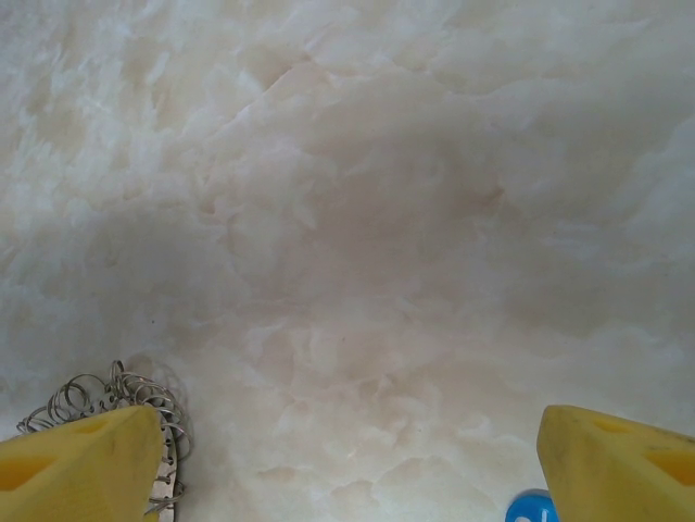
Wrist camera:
(1) Which is closer: pixel (x=553, y=162), pixel (x=71, y=399)? Answer in a sentence.
Solution: Comparing pixel (x=553, y=162) with pixel (x=71, y=399), the nearer to the camera is pixel (x=553, y=162).
(2) For this image, is pixel (x=569, y=148) less than 22 cm away from the camera? (yes/no)
Solution: Yes
(3) Do you think pixel (x=46, y=249) or pixel (x=582, y=177) is closer to the camera? Answer in a sentence.
Solution: Between pixel (x=582, y=177) and pixel (x=46, y=249), the nearer to the camera turns out to be pixel (x=582, y=177).
(4) closest to cam between pixel (x=570, y=195) and pixel (x=551, y=427)? Answer in a sentence.
Solution: In the comparison between pixel (x=570, y=195) and pixel (x=551, y=427), the closer to the camera is pixel (x=551, y=427).
(5) Checking: how far is pixel (x=553, y=162) from pixel (x=569, y=148)? Use centimetres. Answer in a sentence.
Solution: Going straight from pixel (x=553, y=162) to pixel (x=569, y=148) covers 0.7 cm.
